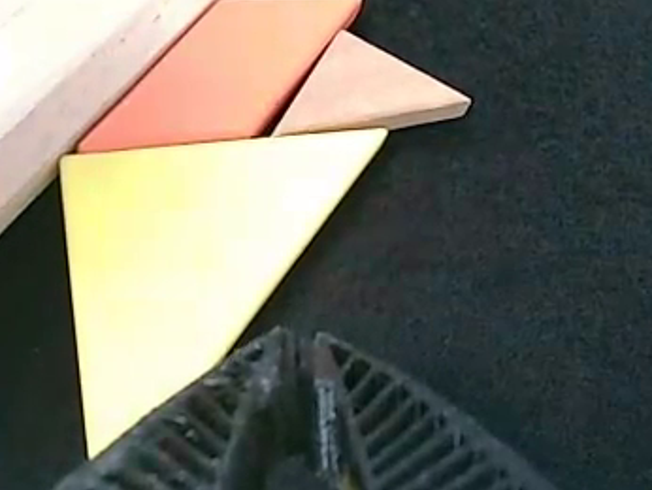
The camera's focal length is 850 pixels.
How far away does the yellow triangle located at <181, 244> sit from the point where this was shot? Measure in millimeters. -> 172 millimeters
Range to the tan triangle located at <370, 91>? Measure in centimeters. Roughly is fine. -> 19 centimeters
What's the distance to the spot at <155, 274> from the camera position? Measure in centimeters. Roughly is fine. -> 17 centimeters
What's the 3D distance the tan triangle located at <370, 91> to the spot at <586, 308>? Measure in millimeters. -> 69 millimeters
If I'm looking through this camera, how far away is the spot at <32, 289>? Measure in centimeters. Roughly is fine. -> 17 centimeters
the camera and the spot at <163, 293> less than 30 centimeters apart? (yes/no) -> Yes
